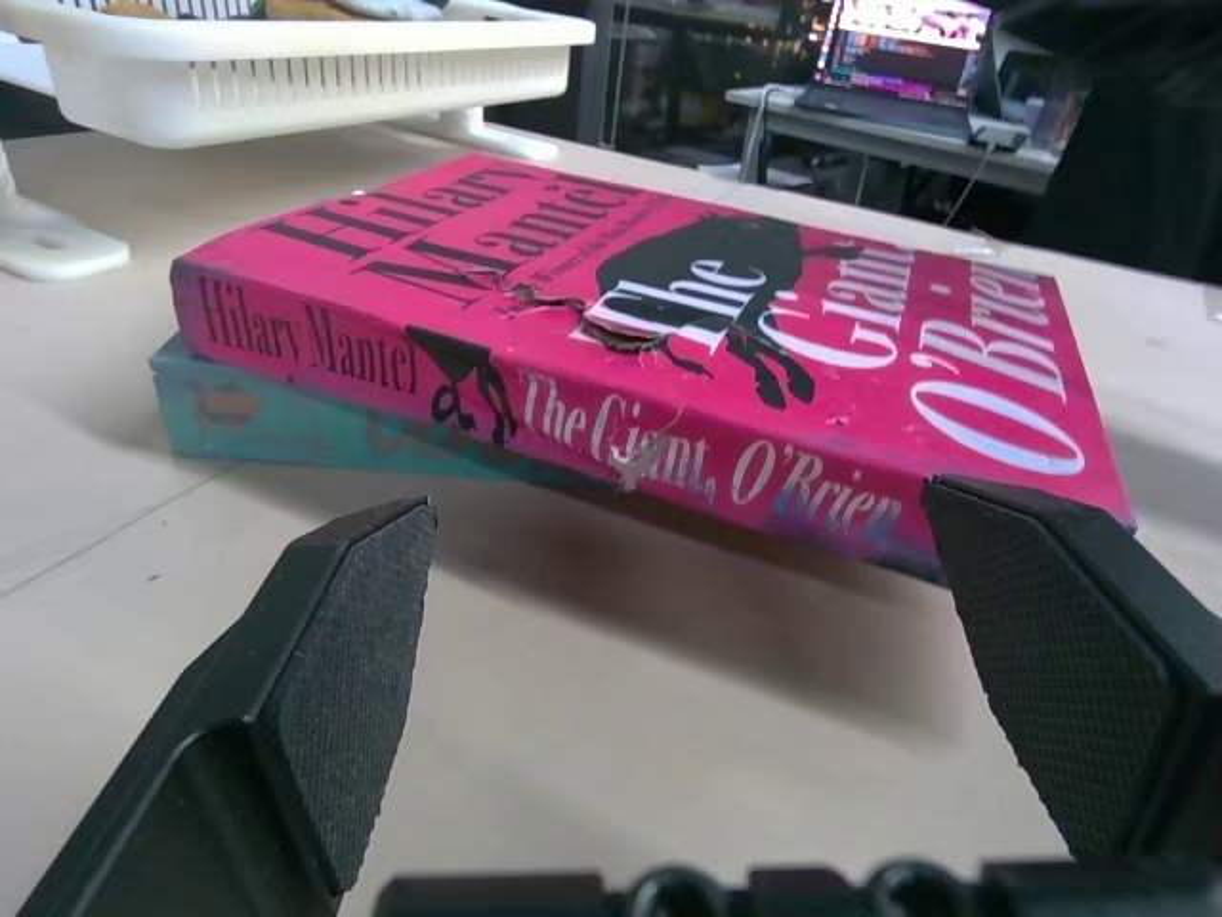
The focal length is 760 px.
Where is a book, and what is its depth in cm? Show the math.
Location: (766, 373)
Opposite edges: (189, 253), (1109, 452)
Size in pixels = sqrt((1109 - 189)^2 + (452 - 253)^2) = 941 px
True size ≈ 24.0 cm
Depth = focal length * true size / size in pixels = 760 * 24.0 / 941 = 19.4 cm
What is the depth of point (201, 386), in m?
0.213
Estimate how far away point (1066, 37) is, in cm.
19.4
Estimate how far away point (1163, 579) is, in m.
0.068
